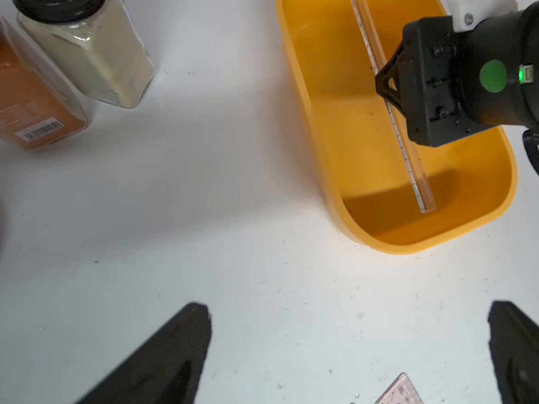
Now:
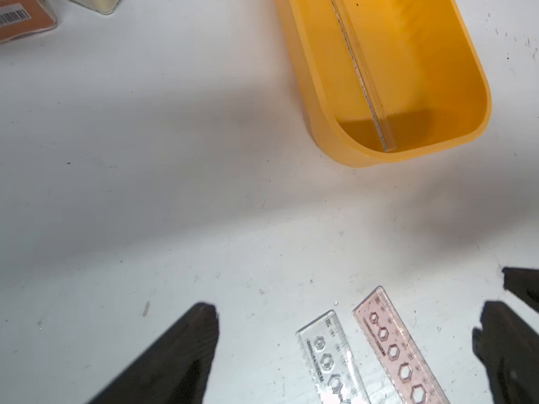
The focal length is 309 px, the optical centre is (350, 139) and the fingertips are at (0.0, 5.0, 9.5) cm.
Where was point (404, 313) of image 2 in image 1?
[431, 402]
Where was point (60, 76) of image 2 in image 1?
[89, 174]
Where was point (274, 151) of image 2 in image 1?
[290, 233]
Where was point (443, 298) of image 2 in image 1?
[473, 384]
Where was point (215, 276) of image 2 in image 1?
[233, 371]
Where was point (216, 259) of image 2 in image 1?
[233, 352]
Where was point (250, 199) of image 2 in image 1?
[266, 285]
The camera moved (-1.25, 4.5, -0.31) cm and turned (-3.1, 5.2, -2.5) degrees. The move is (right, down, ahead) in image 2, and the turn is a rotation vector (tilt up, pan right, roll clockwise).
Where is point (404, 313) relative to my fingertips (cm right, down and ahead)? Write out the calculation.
Same point in image 1: (431, 402)
Lens distortion: small
Without the rotation = (431, 402) rotated by (3.1, -5.2, 2.5) degrees = (388, 373)
Disparity in y = 373 - 313 = 60 px
Pixels from centre = 373 - 139 = 234 px
Depth = (focal length * move down - pixels from centre * move ahead) / disparity = (309 * 4.5 - 234 * (-0.31)) / 60 = (1390.5 - (-72.54)) / 60 = 1463.04 / 60 = 24.4 cm
Right of the camera: about 4.2 cm
Down from the camera: about 12.9 cm
Offset = (right, down, depth) - fingertips = (4.2, 12.9, 24.4) - (0.0, 5.0, 9.5) = (4.2, 7.9, 14.9) cm
If I closed now, would that point be between the fingertips? no
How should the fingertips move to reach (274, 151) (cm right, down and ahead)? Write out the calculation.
Same point in image 1: (290, 233)
Lens distortion: small, but non-square pixels can throw off triangulation
Estimated depth: about 25.4 cm
Right of the camera = (x - centre x) * depth / focal length = (274 - 350) * 25.4 / 309 = -6.2 cm
Down from the camera = (y - centre y) * depth / focal length = (151 - 139) * 25.4 / 309 = 1.0 cm
Offset = (right, down, depth) - fingertips = (-6.2, 1.0, 25.4) - (0.0, 5.0, 9.5) = (-6.2, -4.0, 15.9) cm
If I closed now, would that point be between the fingertips? no
